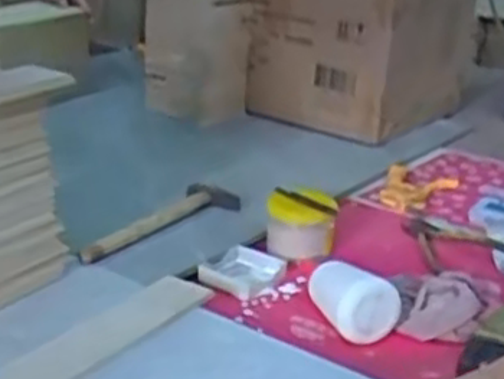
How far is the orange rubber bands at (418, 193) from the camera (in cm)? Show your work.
Opposite edges: (388, 169), (457, 187)
True size ≈ 9.8 cm
Size in pixels = √((457 - 388)² + (187 - 169)²) = 71 px
Focal length ≈ 850 px
Distance from the camera = focal length × true size / size in pixels = 850 × 9.8 / 71 = 117.3 cm
